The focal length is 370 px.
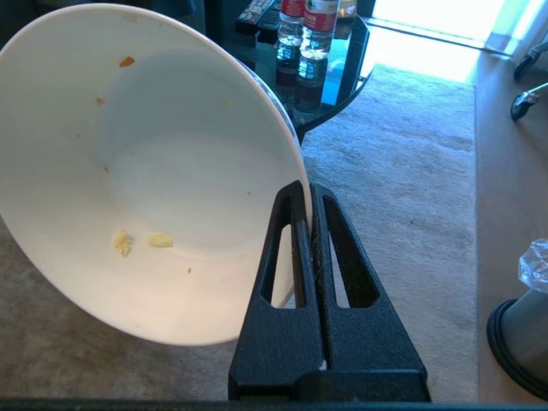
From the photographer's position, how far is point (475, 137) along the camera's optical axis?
1.377 metres

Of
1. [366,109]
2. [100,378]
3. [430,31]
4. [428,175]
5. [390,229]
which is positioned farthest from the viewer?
[430,31]

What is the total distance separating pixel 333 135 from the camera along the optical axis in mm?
1326

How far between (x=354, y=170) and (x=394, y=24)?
1.275 metres

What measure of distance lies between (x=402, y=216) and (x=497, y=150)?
56.5 centimetres

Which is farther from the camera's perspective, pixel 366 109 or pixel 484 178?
pixel 366 109

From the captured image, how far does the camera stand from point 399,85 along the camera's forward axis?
1.597 m

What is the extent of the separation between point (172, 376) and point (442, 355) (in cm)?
58.3

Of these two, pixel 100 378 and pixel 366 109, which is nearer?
pixel 100 378

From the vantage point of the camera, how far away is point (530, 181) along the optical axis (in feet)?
4.079

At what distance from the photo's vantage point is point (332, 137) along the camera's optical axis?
1315 millimetres

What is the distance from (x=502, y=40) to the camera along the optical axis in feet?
6.067

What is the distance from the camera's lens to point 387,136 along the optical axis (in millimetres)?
1341

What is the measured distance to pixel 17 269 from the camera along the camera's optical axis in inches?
35.12

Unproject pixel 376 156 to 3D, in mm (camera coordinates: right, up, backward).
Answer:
(349, 167, -1260)

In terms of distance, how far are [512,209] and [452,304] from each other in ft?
1.494

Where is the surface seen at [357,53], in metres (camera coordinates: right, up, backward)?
(0.182, 0.333, -0.804)
